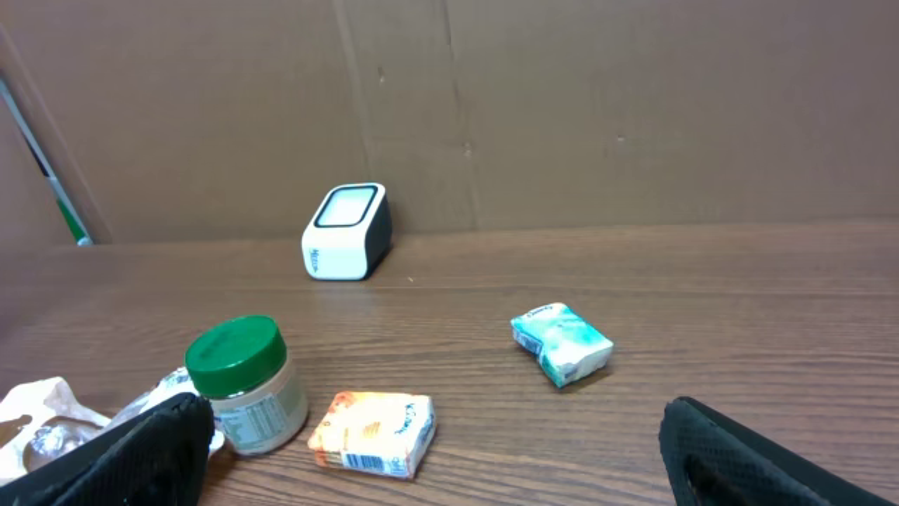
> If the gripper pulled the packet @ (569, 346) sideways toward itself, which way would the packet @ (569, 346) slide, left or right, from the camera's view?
Left
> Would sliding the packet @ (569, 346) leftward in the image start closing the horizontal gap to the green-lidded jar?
Yes
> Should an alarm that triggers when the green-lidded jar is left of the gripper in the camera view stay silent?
No
